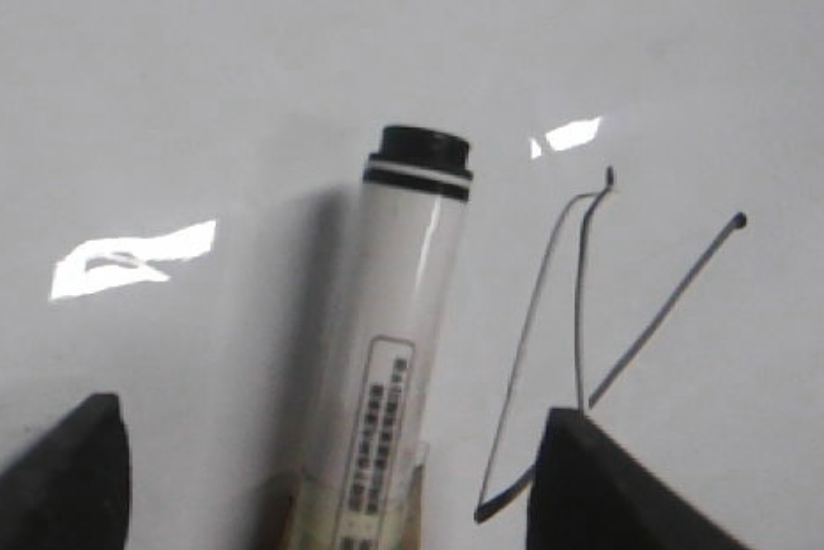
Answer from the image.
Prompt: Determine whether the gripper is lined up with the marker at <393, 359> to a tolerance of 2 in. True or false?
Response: true

